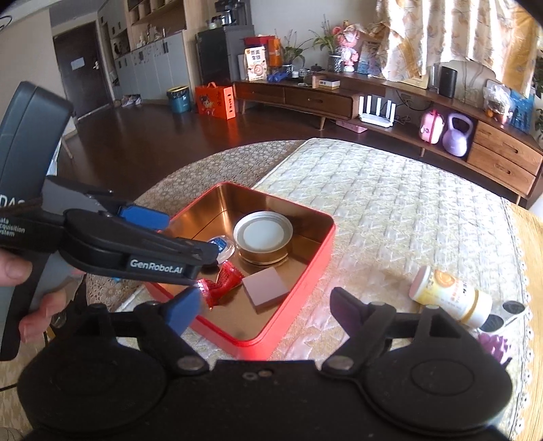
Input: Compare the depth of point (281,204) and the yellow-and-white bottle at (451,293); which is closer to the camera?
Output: the yellow-and-white bottle at (451,293)
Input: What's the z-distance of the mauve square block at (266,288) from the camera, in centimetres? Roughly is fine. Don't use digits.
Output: twenty-eight centimetres
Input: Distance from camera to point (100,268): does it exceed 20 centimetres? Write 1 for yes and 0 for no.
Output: 0
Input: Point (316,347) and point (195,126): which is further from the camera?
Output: point (195,126)
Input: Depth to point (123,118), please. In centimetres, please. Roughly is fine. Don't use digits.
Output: two hundred eighty-eight centimetres
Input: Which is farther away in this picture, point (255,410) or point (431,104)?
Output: point (431,104)
